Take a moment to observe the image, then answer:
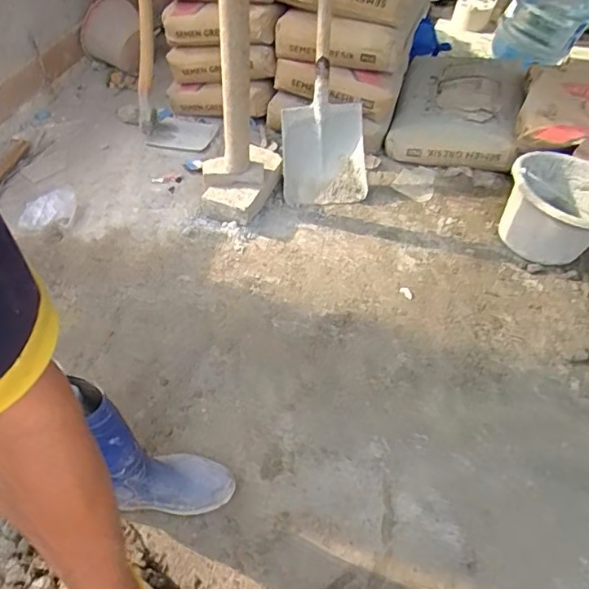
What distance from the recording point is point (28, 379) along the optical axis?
0.234 m

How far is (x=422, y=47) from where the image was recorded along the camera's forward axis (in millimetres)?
2141

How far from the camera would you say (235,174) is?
145.5 centimetres

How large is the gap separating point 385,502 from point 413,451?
0.391 ft

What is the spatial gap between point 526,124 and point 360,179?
44.4cm

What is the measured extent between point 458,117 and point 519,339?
0.718 metres

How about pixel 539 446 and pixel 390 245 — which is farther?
pixel 390 245

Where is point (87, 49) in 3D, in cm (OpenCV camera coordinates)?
(-92.7, -110.1, 220.3)

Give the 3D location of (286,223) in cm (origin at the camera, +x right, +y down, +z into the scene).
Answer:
(-2.8, -20.1, 149.0)

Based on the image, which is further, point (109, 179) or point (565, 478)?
point (109, 179)

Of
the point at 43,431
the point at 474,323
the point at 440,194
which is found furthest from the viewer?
the point at 440,194

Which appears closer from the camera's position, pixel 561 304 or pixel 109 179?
pixel 561 304

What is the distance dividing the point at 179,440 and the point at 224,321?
0.307m

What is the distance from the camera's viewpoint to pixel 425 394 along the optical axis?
3.762 ft

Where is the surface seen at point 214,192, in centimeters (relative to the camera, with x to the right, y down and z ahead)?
(-22.6, -28.4, 143.1)

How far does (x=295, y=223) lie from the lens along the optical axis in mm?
1488

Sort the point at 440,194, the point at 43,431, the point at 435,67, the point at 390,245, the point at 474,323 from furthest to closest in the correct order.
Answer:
the point at 435,67
the point at 440,194
the point at 390,245
the point at 474,323
the point at 43,431

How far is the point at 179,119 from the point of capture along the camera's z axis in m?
1.863

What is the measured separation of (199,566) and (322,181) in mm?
1068

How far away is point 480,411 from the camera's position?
1135mm

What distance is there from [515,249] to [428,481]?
0.689 meters

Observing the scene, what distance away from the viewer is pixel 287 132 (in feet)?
5.073

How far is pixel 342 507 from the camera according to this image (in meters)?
0.982
